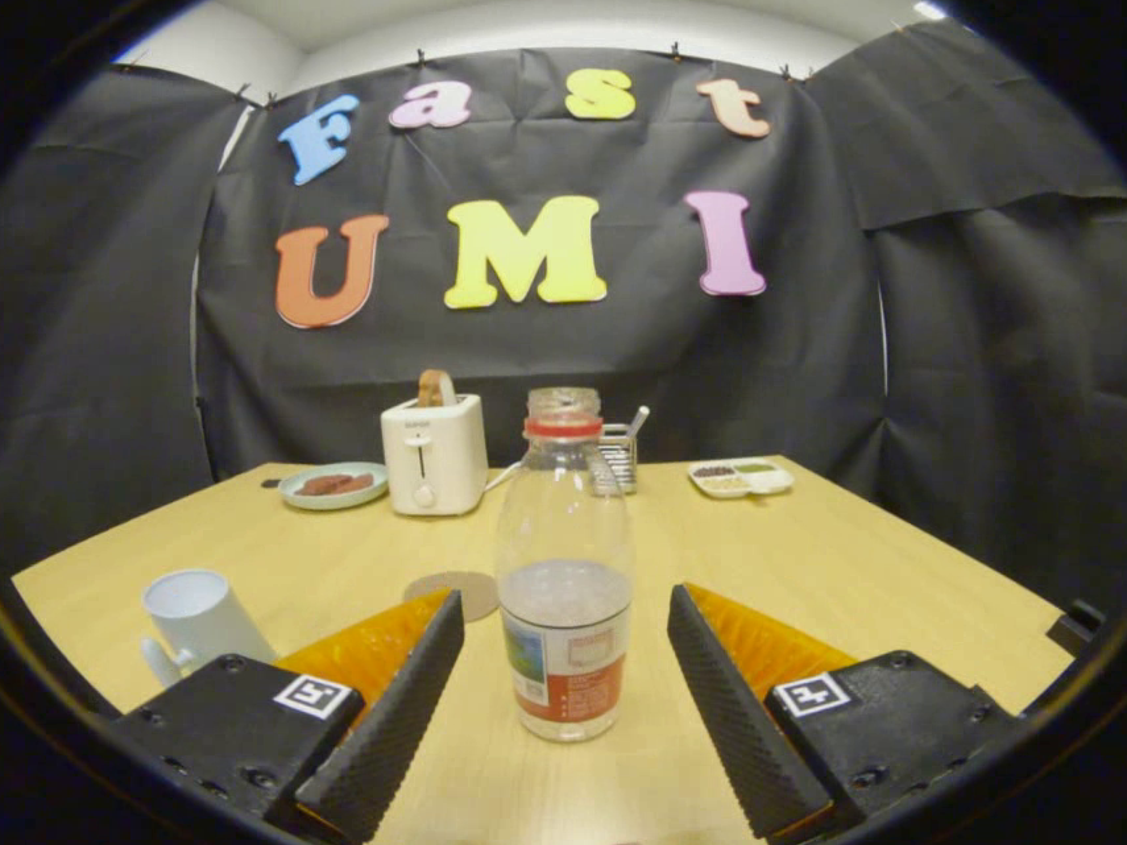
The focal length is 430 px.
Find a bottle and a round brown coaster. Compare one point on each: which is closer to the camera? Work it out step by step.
Bottle: at (567, 543), depth ~ 16.9 cm
Round brown coaster: at (479, 600), depth ~ 36.0 cm
Compare the depths: 16.9 < 36.0
Closer: bottle
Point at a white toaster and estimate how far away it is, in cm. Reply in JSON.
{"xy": [431, 435], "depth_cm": 53.5}
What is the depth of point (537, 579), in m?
0.169
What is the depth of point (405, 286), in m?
0.865
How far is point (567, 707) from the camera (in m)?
0.180
